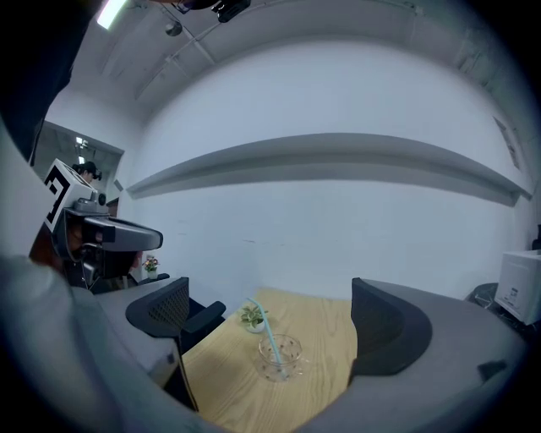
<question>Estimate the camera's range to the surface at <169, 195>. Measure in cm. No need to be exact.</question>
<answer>~101 centimeters</answer>
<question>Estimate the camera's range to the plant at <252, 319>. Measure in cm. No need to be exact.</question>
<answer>~30 centimeters</answer>
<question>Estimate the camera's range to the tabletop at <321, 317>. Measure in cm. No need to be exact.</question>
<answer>~39 centimeters</answer>
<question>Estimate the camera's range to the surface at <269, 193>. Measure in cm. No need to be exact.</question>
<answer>~69 centimeters</answer>
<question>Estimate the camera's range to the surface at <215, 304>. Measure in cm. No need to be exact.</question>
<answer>~55 centimeters</answer>
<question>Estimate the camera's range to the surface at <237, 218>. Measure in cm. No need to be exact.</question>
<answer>~74 centimeters</answer>
